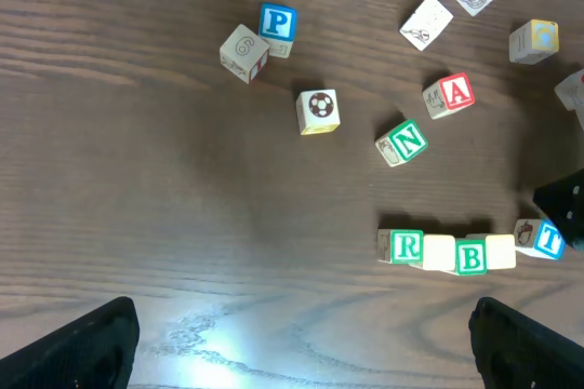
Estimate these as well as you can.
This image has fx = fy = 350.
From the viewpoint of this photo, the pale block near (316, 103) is 0.294 meters away.
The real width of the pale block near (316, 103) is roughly 0.034 meters.
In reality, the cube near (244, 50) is 0.034 meters wide.
